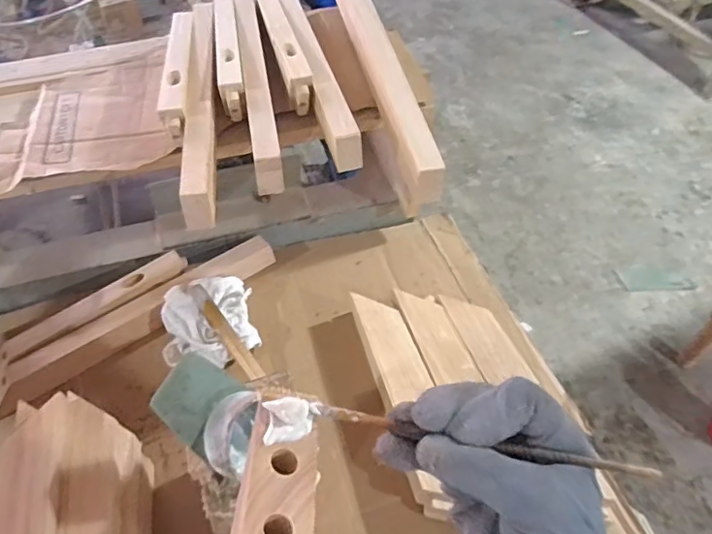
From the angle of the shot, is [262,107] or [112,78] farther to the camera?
[112,78]

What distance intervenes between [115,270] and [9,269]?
177mm

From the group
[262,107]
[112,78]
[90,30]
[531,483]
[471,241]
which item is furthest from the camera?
[471,241]

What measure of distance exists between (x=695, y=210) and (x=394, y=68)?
1.835 metres

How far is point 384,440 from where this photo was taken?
0.272 m

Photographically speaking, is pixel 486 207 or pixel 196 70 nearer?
pixel 196 70

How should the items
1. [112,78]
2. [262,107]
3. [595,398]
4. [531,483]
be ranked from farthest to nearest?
1. [595,398]
2. [112,78]
3. [262,107]
4. [531,483]

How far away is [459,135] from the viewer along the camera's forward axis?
2333 mm

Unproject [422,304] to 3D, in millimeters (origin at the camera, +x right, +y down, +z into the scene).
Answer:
(91, 52, 797)

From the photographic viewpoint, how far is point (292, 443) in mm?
253

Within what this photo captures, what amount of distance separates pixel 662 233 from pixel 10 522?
212.1cm

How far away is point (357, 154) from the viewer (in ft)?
2.035

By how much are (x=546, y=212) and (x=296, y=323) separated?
149.7 centimetres

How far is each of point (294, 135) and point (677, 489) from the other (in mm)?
1328

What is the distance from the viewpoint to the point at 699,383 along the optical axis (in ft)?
5.472

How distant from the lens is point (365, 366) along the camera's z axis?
77.6cm

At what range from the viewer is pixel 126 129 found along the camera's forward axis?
0.690 meters

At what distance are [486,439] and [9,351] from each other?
27.80 inches

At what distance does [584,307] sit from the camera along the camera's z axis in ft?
6.019

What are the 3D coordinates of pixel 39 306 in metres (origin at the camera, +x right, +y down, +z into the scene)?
(-0.486, 0.061, 0.809)

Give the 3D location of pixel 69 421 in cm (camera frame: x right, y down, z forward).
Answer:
(-31.0, 16.7, 58.1)

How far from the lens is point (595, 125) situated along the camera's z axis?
238.7 cm

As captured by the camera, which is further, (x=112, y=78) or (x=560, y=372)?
(x=560, y=372)
